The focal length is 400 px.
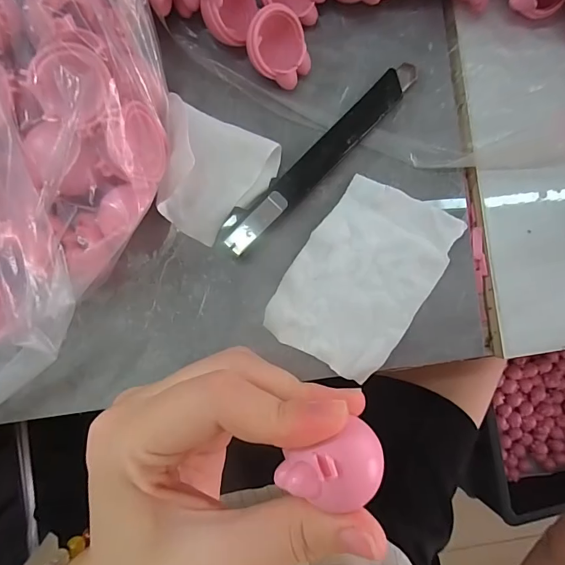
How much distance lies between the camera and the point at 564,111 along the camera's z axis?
21.4 centimetres

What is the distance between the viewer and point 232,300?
7.65 inches

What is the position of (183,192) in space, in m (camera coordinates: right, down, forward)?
(-0.047, -0.042, 0.189)

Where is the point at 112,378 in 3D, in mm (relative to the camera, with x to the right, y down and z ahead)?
(-78, 44, 184)

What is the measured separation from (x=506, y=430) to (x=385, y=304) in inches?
33.95

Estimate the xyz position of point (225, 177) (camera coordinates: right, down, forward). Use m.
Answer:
(-0.027, -0.050, 0.189)

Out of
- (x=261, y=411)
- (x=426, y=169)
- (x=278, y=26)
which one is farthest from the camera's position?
(x=426, y=169)

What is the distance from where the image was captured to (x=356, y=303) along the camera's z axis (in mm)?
199

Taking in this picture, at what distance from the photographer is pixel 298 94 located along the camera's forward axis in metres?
0.201

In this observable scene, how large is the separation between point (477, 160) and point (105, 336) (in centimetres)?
20.7

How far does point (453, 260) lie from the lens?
208mm

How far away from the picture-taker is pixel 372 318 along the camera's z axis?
7.89 inches

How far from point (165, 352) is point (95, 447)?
2.54 inches

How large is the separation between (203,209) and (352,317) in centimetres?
8.9

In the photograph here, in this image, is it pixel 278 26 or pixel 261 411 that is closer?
pixel 261 411

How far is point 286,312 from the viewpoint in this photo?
19.5 cm

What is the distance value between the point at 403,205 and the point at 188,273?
0.113 metres

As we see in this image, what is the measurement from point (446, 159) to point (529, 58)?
0.248 ft

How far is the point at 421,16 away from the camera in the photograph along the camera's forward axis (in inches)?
8.35

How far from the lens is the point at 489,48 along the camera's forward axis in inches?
8.50

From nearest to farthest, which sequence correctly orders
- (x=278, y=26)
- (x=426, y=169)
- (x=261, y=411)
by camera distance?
(x=261, y=411), (x=278, y=26), (x=426, y=169)

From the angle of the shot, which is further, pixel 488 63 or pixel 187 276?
pixel 488 63
